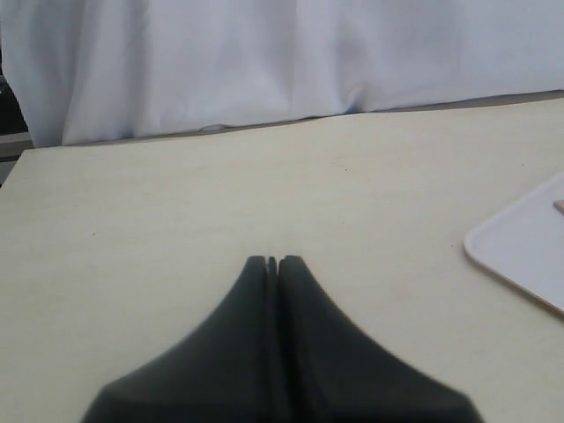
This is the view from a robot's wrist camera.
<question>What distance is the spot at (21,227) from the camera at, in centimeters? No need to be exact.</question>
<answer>about 48 centimeters</answer>
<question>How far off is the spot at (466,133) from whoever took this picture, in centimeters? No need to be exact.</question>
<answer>about 64 centimeters</answer>
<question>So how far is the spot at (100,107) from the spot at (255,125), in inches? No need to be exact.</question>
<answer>about 9 inches</answer>
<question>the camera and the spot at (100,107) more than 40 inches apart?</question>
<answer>no</answer>
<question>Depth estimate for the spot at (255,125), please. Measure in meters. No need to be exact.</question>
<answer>about 0.71 meters</answer>
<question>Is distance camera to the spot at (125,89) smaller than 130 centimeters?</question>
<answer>yes</answer>
